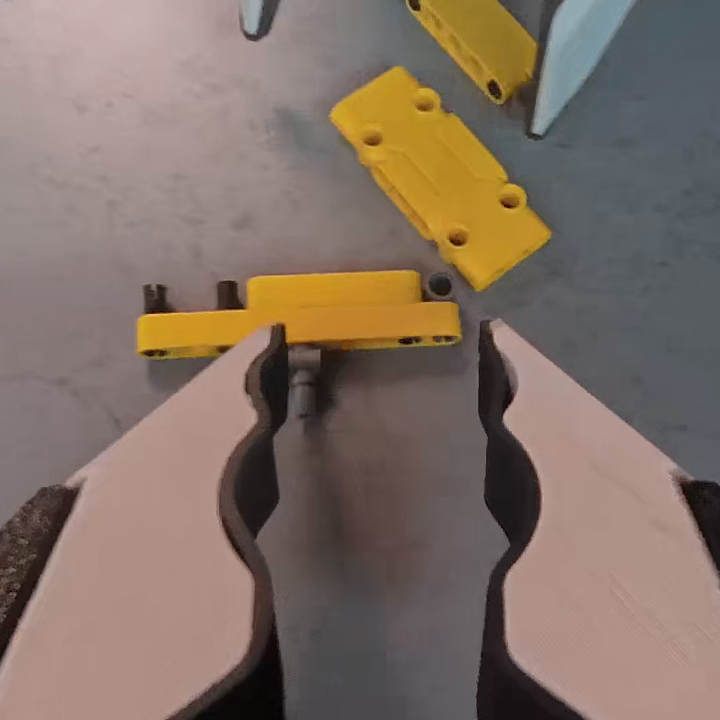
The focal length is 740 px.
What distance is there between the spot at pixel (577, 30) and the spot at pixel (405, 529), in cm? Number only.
11
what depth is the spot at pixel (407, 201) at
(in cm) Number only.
18
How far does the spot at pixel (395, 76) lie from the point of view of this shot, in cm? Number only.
19
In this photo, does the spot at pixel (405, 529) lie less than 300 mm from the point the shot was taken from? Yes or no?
yes
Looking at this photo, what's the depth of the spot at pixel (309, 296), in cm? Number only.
17
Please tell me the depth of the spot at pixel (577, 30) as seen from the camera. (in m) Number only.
0.16
